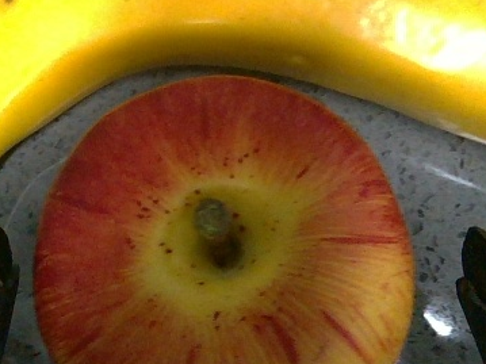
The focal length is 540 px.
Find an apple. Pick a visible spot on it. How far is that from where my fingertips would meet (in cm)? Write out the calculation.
Where the fingertips would meet: pixel (226, 237), depth ~ 10.2 cm
Apple: pixel (225, 253), depth ~ 8.8 cm
Ahead = object depth - fingertip depth = 8.8 - 10.2 = -1.4 cm
Right of the fingertips ~ -0.1 cm
Down from the fingertips ~ 0.0 cm
Distance = sqrt(ahead**2 + right**2 + down**2) = sqrt((-1.4)**2 + (-0.1)**2 + 0.0**2) = 1.4 cm
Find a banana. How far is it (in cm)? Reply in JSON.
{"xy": [412, 26], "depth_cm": 11.7}
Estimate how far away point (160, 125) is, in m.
0.095
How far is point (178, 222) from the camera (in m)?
0.090
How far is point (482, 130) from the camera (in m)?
0.123
